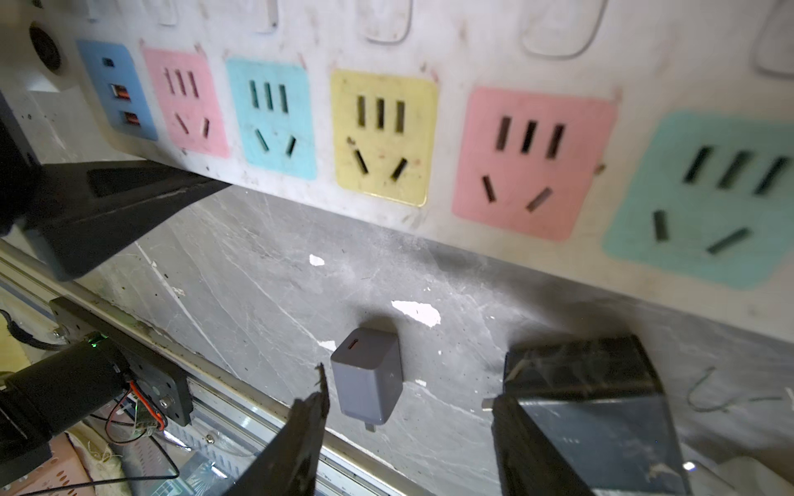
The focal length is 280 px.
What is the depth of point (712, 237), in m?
0.062
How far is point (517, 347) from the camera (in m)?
0.129
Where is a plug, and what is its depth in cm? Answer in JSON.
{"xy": [367, 378], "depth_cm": 13.3}
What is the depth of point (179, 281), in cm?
21.8
